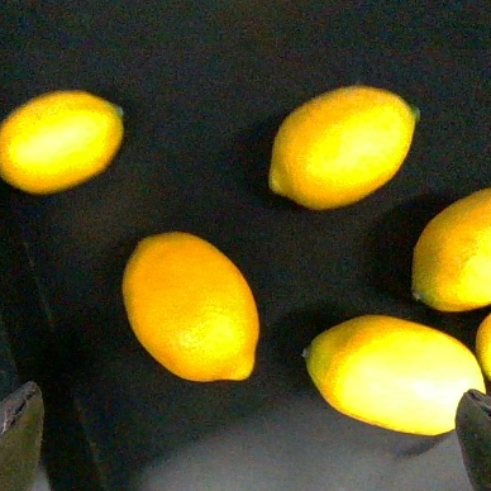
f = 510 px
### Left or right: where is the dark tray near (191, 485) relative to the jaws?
Aligning the TCP with the dark tray near (191, 485) requires a shift to the left.

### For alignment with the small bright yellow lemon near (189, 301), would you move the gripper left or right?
Relative to the gripper, the small bright yellow lemon near (189, 301) is on the left.

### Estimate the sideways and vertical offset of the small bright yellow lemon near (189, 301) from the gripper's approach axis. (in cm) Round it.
To line the gripper up with the small bright yellow lemon near (189, 301) in its own frame, it should move 2 centimetres to the left and 5 centimetres down.

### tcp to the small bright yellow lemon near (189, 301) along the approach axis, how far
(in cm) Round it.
Along where the gripper points, the separation between its tips and the small bright yellow lemon near (189, 301) is 13 centimetres.

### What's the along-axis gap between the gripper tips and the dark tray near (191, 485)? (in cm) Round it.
To be level with the dark tray near (191, 485), the gripper must still advance 10 centimetres.

